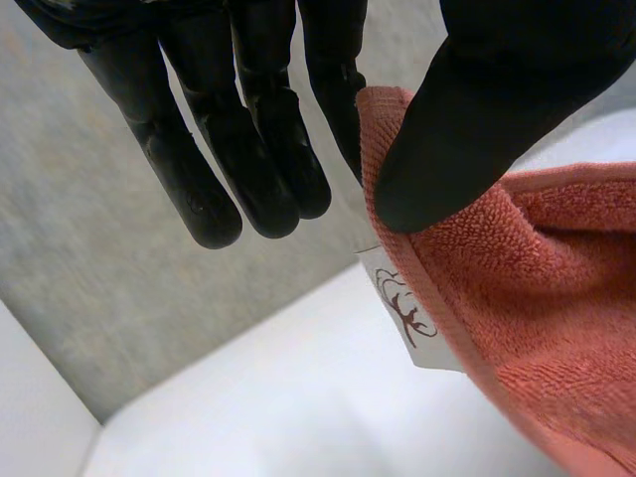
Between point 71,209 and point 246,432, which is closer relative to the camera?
point 246,432

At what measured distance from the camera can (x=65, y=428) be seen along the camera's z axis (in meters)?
0.571

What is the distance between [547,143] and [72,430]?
3.475 ft

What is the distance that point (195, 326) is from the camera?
705 millimetres

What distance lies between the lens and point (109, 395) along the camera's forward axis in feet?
2.225

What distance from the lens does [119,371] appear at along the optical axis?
26.69 inches

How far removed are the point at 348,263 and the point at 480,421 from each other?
48.0cm

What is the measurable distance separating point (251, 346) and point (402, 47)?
2.040ft

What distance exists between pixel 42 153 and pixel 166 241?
0.229 meters

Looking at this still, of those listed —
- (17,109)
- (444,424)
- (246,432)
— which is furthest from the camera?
(17,109)

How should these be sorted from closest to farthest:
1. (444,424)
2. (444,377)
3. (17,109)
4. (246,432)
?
(444,424) < (444,377) < (246,432) < (17,109)

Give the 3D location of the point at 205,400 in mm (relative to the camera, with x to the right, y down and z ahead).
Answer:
(-163, 228, 556)

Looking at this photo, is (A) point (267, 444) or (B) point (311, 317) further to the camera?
(B) point (311, 317)

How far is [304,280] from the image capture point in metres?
0.752

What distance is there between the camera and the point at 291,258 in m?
0.740

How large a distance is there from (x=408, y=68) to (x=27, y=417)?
2.751 feet

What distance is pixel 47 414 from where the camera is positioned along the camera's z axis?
0.555 m

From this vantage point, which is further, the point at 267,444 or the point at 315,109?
the point at 315,109

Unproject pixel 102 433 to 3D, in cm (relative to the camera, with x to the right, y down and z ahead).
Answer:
(-35.1, 31.2, 62.8)

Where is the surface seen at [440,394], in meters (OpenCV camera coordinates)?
(0.112, 0.140, 0.357)

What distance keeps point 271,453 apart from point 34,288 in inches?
19.44

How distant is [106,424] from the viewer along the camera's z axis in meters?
0.652

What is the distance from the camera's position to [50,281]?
2.064ft
